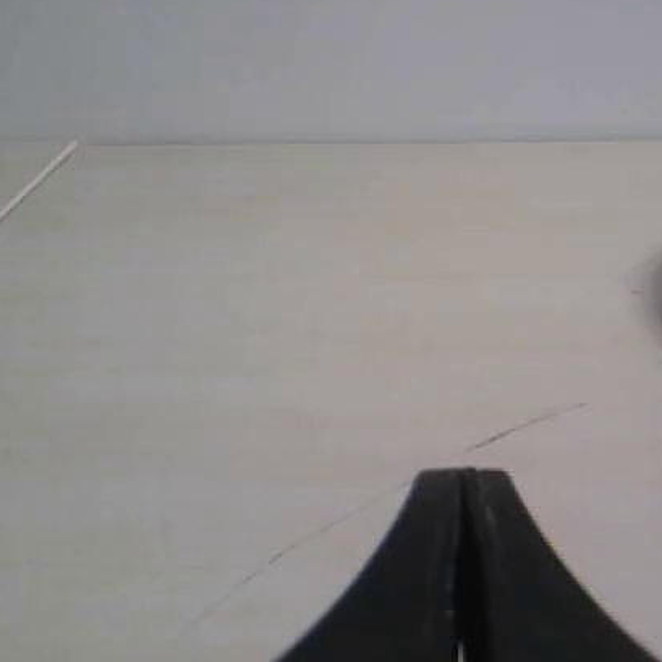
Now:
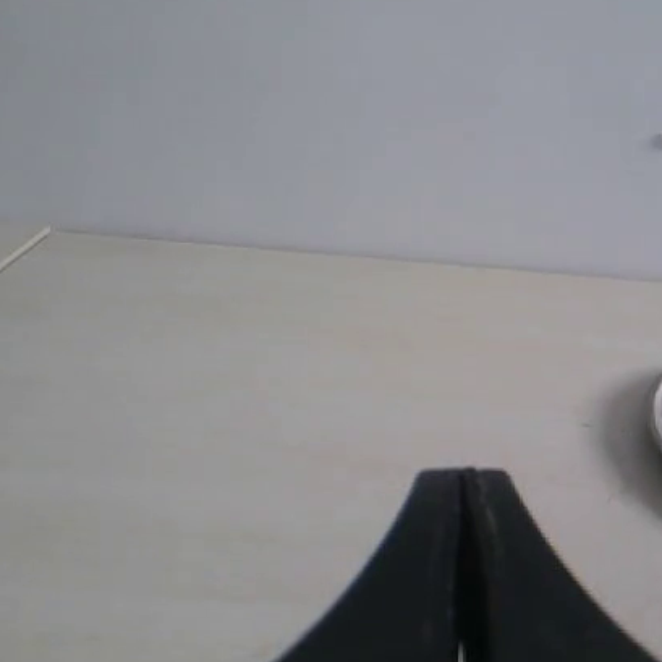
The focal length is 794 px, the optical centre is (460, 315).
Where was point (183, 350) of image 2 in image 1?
[221, 250]
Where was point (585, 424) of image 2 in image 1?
[633, 290]
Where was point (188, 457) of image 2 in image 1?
[236, 351]
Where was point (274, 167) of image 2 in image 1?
[291, 55]
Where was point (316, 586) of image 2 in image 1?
[373, 463]
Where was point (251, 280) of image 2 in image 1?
[282, 176]
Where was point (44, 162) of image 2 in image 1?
[61, 73]
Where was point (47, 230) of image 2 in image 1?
[75, 145]
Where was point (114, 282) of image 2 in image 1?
[146, 190]
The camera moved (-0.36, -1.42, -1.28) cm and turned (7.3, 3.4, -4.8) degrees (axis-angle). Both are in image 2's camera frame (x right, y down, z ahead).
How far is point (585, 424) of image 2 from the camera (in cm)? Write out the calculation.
Match in image 1: (633, 290)
Lens distortion: small
With the camera's turn undone = (633, 290) rotated by (-7.3, -3.4, 4.8) degrees = (582, 404)
Disparity in y = 404 - 424 = -20 px
Pixels from centre = 404 - 315 = 89 px
Depth = (focal length × move down - pixels from centre × move ahead) / disparity = (794 × (-1.42) - 89 × (-1.28)) / (-20) = (-1127.48 - (-113.92)) / (-20) = -1013.56 / (-20) = 50.7 cm
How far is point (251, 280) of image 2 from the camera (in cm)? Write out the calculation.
Match in image 1: (282, 176)
Lens distortion: small
With the camera's turn undone = (282, 176) rotated by (-7.3, -3.4, 4.8) degrees = (243, 261)
Disparity in y = 261 - 280 = -19 px
Pixels from centre = 261 - 315 = -54 px
Depth = (focal length × move down - pixels from centre × move ahead) / disparity = (794 × (-1.42) - (-54) × (-1.28)) / (-19) = (-1127.48 - 69.12) / (-19) = -1196.6 / (-19) = 63.0 cm
